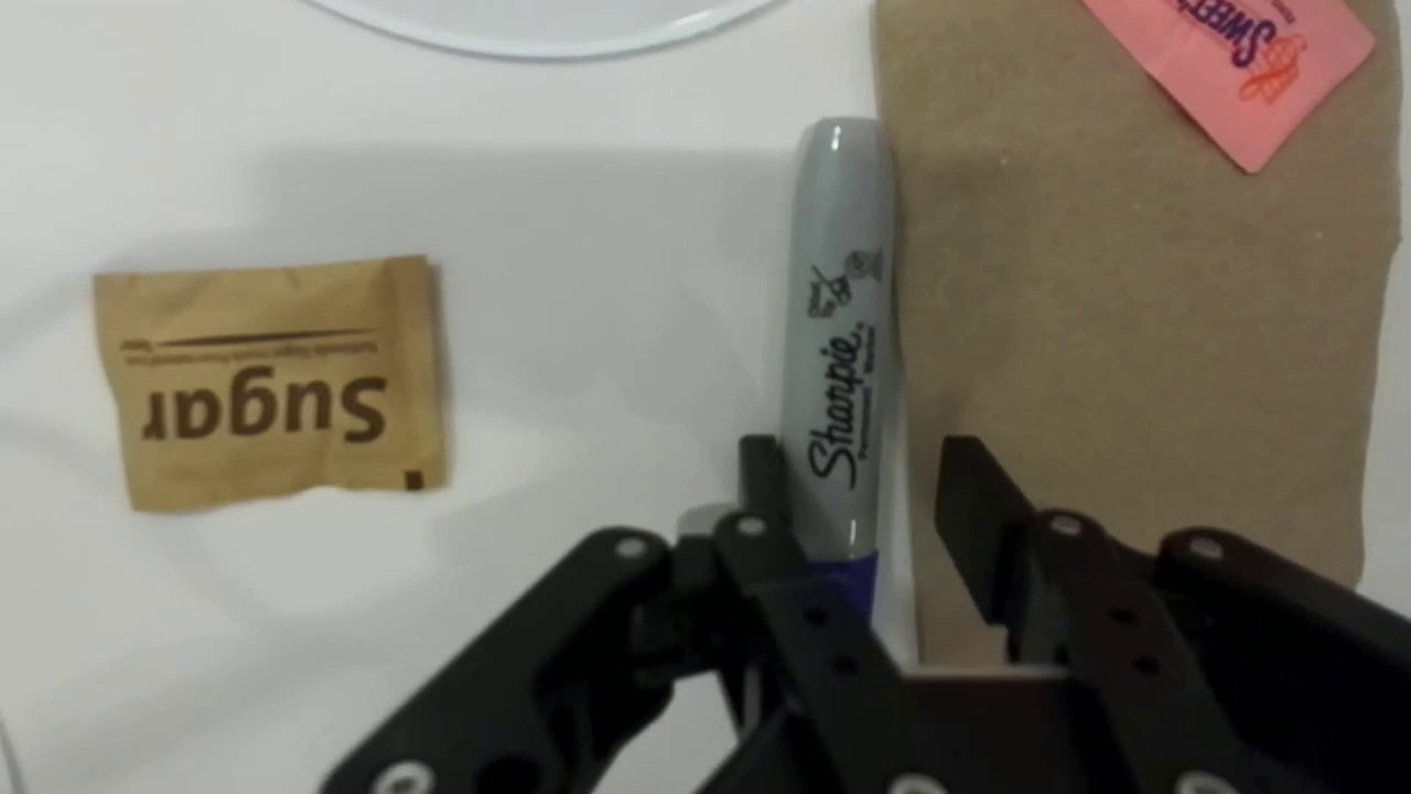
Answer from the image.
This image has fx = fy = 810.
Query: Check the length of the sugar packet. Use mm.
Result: That's around 65 millimetres.
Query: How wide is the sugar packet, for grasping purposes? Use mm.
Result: About 46 millimetres across.
